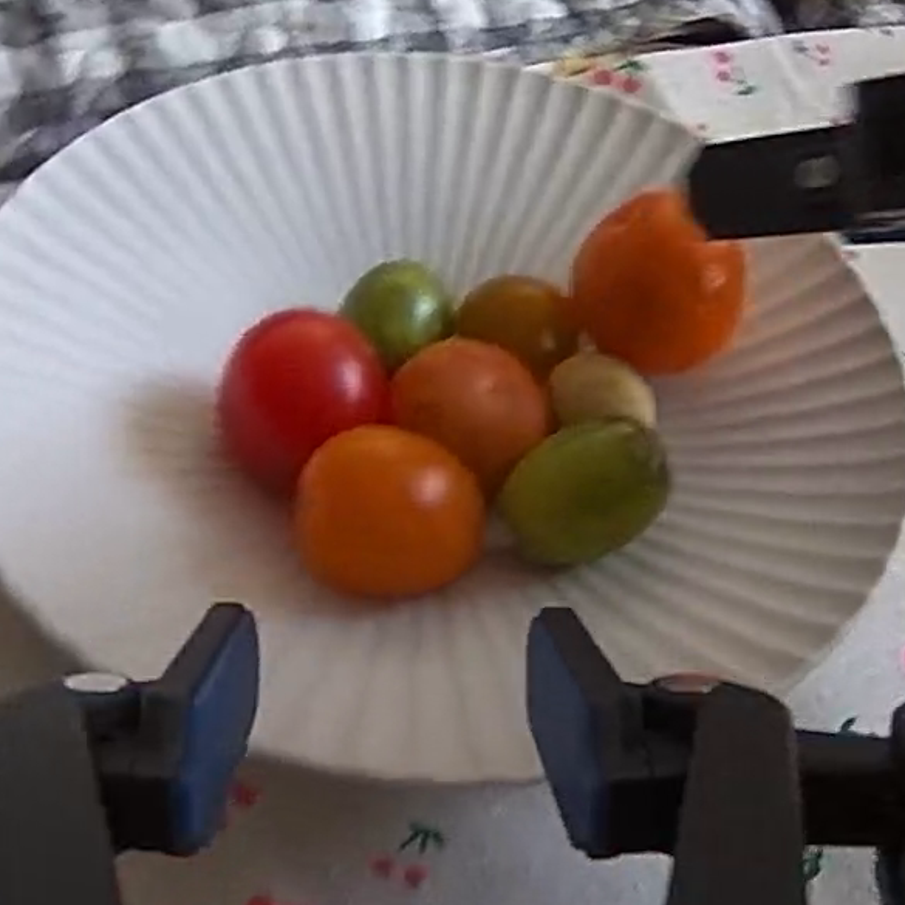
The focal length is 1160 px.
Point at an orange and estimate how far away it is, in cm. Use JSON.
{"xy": [661, 282], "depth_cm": 25.2}
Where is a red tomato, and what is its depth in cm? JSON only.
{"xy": [297, 393], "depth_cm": 23.8}
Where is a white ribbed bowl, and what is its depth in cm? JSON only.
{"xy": [766, 545], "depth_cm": 22.7}
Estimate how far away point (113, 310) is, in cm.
26.5
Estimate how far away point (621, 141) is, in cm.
31.0
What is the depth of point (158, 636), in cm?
19.6
